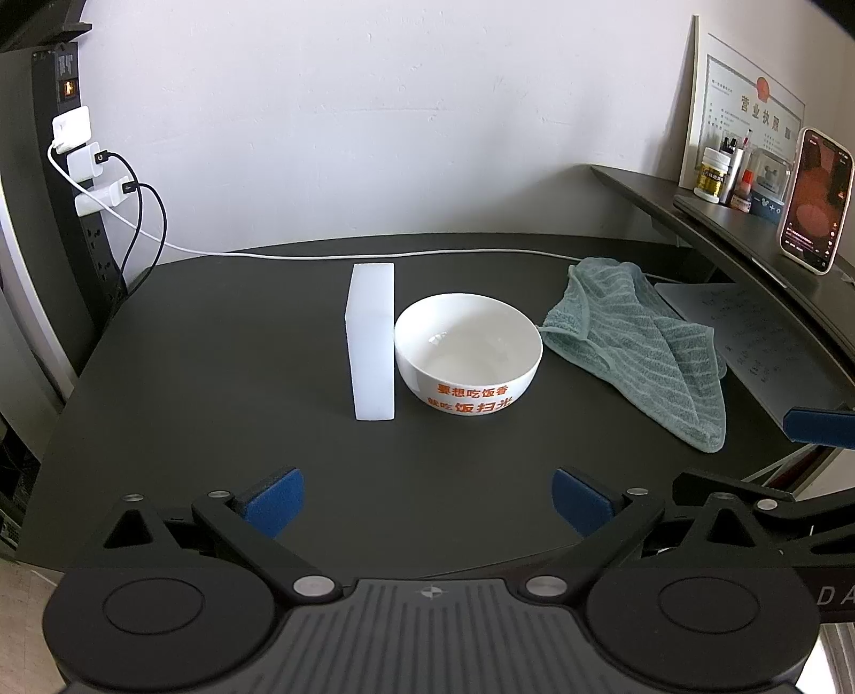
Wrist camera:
### Please check if the white sponge block seen at (372, 342)'s width goes beyond 20 millimetres. Write 1 for yes and 0 for no.
1

### Whats the length of the white sponge block seen at (372, 342)
123 millimetres

### Can you measure the raised shelf seen at (722, 230) to the crumpled green striped cloth seen at (642, 347)?
168 millimetres

### Tell me how far into the scene the dark table seen at (214, 374) sits, measured from the camera.
340 millimetres

### The white bowl seen at (468, 353) and the white sponge block seen at (372, 342): which one is nearer to the camera?
The white sponge block

